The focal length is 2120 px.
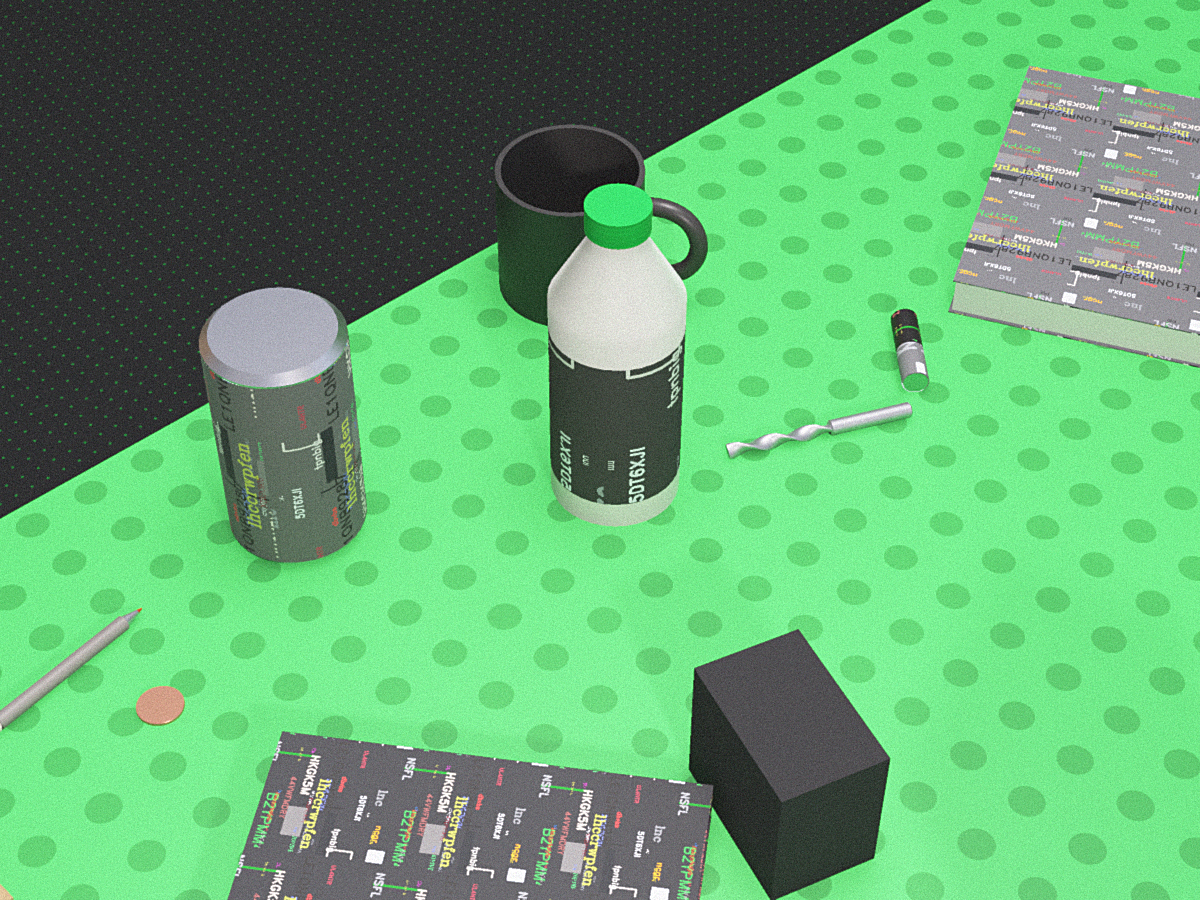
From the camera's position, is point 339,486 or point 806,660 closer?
point 806,660

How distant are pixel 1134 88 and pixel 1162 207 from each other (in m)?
0.11

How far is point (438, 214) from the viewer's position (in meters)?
2.51

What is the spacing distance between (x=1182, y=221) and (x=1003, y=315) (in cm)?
11.9

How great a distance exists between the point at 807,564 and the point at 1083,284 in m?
0.24

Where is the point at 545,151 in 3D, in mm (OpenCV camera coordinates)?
(-29, -160, 1132)

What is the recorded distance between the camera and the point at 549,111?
2.65 m

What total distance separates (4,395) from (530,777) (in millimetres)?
1537

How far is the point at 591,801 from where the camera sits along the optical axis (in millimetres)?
877

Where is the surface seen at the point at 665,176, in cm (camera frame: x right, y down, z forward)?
(3.8, -15.7, 121.9)

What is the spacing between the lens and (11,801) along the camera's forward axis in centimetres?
90.6

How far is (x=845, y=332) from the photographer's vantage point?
1.12 meters

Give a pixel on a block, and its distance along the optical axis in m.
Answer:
[787, 763], 0.837 m

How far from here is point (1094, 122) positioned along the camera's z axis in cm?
121.9

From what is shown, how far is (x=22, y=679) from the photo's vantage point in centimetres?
95.4

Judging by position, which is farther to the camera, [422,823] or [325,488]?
[325,488]

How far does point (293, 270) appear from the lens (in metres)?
2.43

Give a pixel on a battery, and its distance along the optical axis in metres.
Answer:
[909, 350], 1.092 metres

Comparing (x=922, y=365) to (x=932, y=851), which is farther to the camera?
(x=922, y=365)
